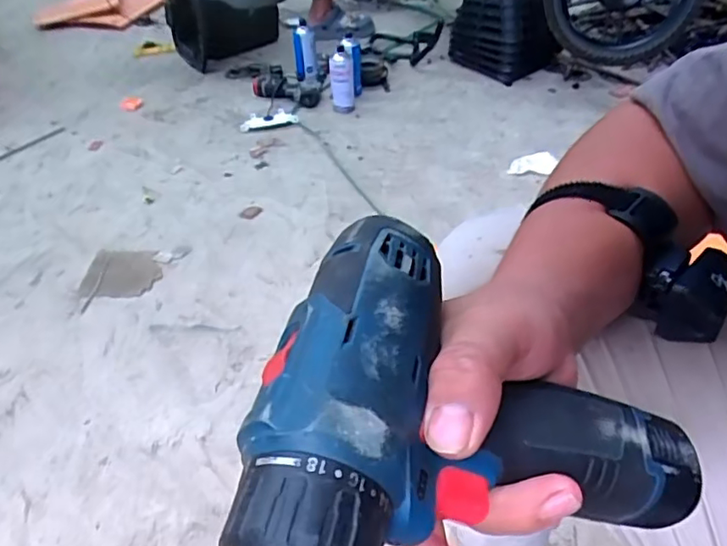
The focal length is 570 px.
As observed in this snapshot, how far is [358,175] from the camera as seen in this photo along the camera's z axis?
135.0 centimetres

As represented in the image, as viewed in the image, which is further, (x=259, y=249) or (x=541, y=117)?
(x=541, y=117)

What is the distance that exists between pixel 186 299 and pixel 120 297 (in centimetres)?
12.7

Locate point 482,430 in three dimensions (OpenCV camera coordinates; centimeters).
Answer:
(3.9, 5.2, 18.9)

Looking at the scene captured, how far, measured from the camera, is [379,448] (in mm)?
172

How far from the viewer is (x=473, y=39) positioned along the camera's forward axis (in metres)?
1.608

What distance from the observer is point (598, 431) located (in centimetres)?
23.3

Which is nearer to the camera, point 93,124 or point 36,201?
point 36,201

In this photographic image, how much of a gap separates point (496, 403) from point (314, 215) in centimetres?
108.2

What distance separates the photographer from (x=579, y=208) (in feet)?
1.091

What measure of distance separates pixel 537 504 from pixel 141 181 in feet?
4.090

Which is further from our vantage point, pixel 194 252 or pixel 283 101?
pixel 283 101

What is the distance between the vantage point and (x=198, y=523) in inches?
31.58

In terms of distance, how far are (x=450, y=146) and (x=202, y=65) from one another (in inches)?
28.14

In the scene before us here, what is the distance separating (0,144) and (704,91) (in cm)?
148.2

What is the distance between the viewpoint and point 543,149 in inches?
55.08

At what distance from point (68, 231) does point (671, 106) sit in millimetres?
1144

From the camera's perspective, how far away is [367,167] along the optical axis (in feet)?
4.492

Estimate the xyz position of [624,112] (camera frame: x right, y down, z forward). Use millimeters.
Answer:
(178, -110, 392)

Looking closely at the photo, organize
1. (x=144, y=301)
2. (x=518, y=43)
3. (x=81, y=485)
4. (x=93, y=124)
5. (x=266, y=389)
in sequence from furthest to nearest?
(x=518, y=43)
(x=93, y=124)
(x=144, y=301)
(x=81, y=485)
(x=266, y=389)

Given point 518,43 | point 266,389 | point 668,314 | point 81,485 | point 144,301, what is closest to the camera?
point 266,389

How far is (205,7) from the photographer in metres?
1.446

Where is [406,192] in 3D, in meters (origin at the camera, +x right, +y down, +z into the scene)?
(0.097, -0.183, 1.301)
